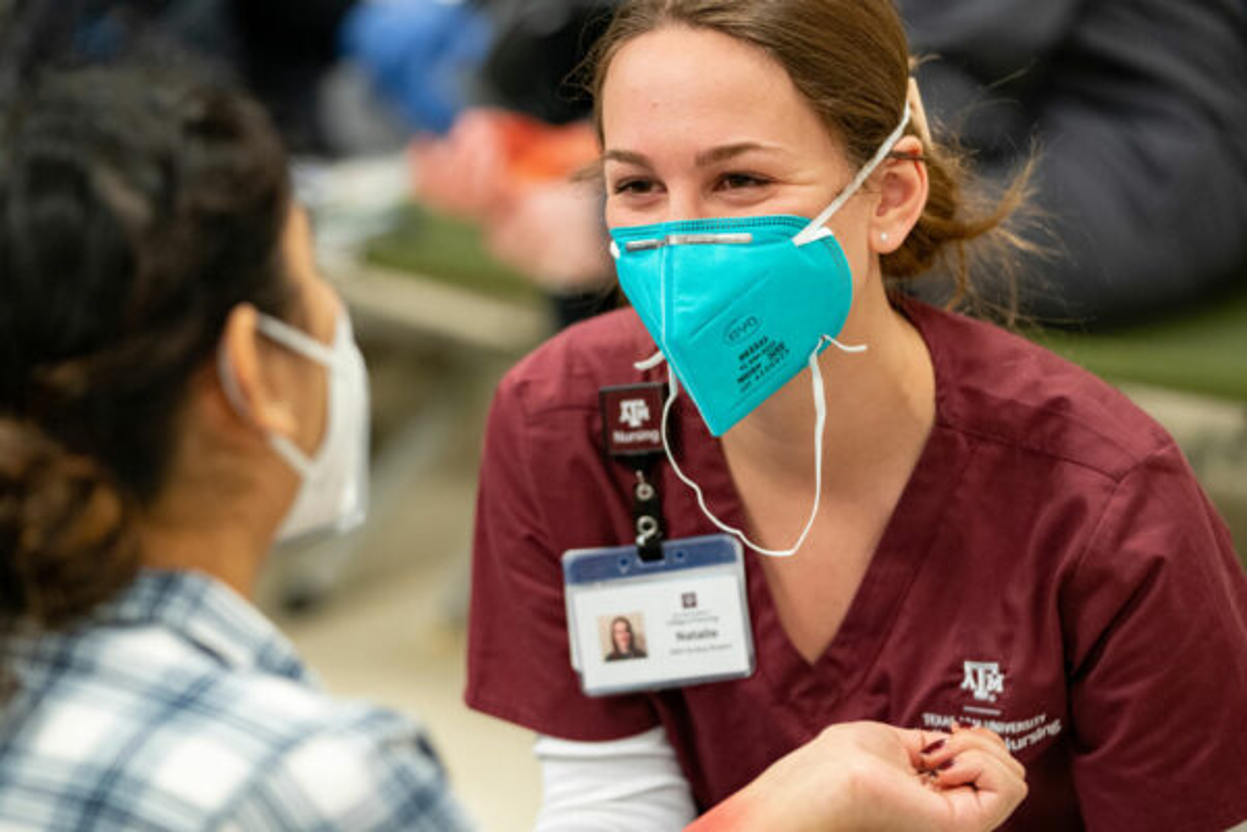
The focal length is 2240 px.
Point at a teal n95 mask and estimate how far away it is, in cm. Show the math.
Pixel: (740, 308)
Edges: (703, 508), (907, 105)
Span in pixels = sqrt((907 - 703)^2 + (508 - 105)^2) = 452 px
True span: about 23.7 cm
Distance from the camera = focal length * true span / span in pixels = 2240 * 23.7 / 452 = 117.5 cm
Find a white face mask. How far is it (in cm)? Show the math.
Pixel: (339, 442)
Edges: (312, 338), (331, 531)
Span in pixels = sqrt((331 - 312)^2 + (531 - 338)^2) = 194 px
True span: about 10.5 cm
Distance from the camera = focal length * true span / span in pixels = 2240 * 10.5 / 194 = 121.2 cm
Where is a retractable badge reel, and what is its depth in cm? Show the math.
Pixel: (655, 579)
Edges: (626, 387), (668, 687)
Span in pixels = sqrt((668 - 626)^2 + (687 - 387)^2) = 303 px
True span: about 17.0 cm
Distance from the camera = focal length * true span / span in pixels = 2240 * 17.0 / 303 = 125.7 cm
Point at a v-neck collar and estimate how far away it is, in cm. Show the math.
Pixel: (878, 575)
Edges: (782, 699), (936, 313)
Span in pixels = sqrt((936 - 782)^2 + (699 - 313)^2) = 416 px
True span: about 22.9 cm
Distance from the camera = focal length * true span / span in pixels = 2240 * 22.9 / 416 = 123.3 cm
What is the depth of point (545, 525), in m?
1.28
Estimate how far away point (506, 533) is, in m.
1.29
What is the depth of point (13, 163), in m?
0.99
